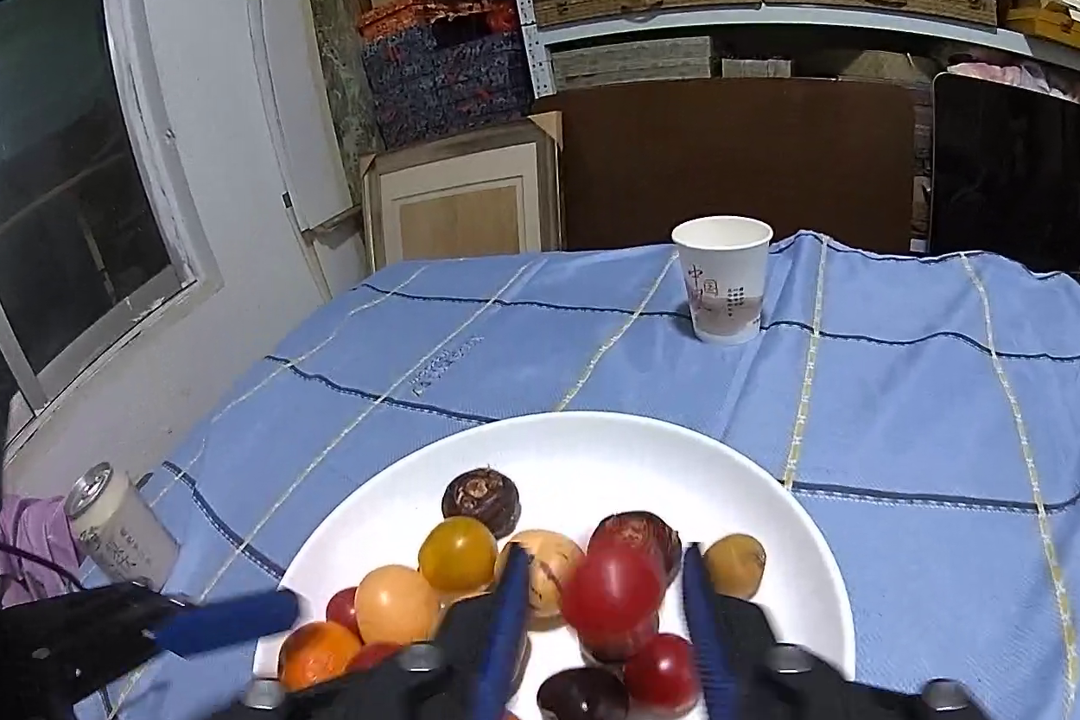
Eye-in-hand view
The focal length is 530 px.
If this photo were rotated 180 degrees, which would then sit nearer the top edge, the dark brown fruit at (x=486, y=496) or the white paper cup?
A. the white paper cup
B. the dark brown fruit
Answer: B. the dark brown fruit
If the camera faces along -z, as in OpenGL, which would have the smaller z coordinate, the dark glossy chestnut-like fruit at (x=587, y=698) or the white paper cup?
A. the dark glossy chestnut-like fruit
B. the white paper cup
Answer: B. the white paper cup
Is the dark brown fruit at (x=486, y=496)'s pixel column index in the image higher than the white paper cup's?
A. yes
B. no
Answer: B. no
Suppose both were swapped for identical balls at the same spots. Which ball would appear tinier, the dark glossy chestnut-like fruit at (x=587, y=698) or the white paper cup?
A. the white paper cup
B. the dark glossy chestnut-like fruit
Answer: A. the white paper cup
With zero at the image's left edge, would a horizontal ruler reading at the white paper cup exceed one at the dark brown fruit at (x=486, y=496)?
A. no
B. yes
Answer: B. yes
